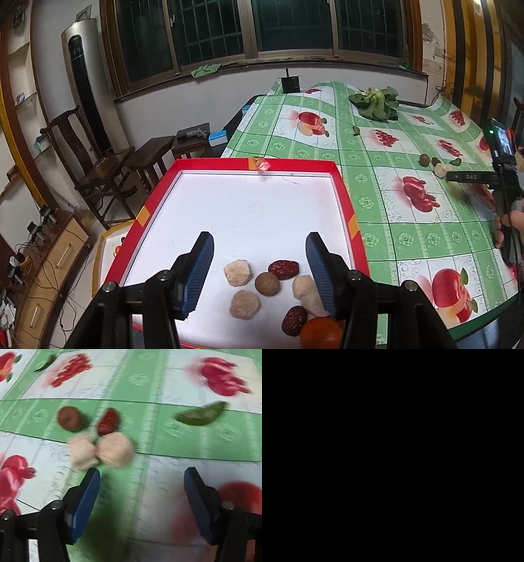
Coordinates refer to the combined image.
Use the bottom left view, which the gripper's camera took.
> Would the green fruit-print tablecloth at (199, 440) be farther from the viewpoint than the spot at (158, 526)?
Yes.
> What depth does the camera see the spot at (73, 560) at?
Roughly 10.5 cm.
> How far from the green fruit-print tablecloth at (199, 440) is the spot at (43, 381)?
Roughly 23.0 cm.
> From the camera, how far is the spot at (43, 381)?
Roughly 22.3 cm.
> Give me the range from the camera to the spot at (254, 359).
Roughly 19.4 cm.
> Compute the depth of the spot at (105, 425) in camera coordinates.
Roughly 14.5 cm.
